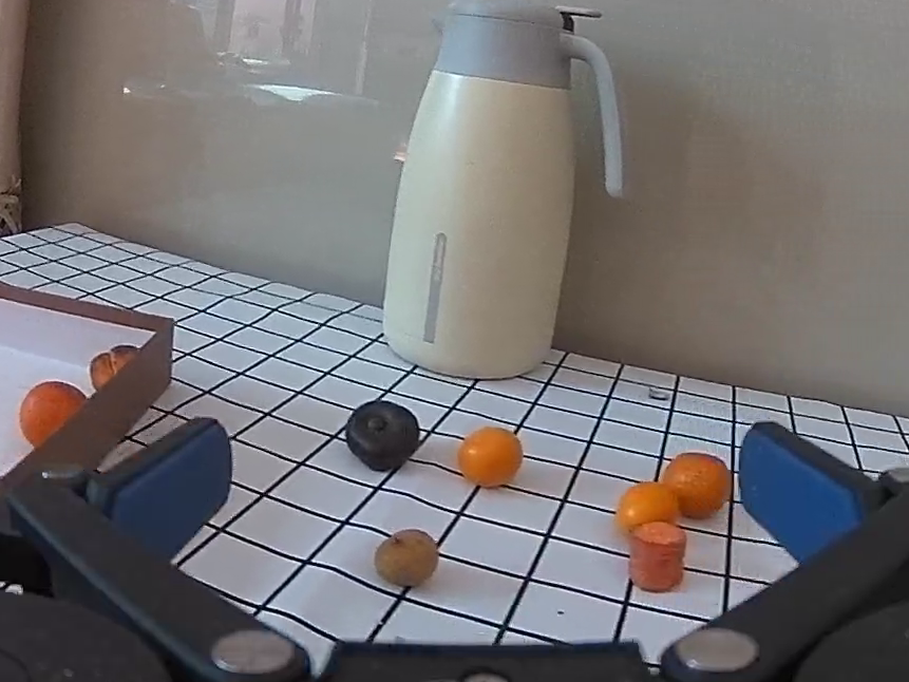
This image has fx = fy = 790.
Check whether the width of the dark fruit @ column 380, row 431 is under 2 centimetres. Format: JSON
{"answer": false}
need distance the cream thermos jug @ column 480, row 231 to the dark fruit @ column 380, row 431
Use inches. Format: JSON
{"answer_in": 6.7}
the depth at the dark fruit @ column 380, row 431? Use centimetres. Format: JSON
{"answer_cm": 43.0}
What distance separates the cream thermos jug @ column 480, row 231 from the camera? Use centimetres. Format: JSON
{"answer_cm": 54.6}
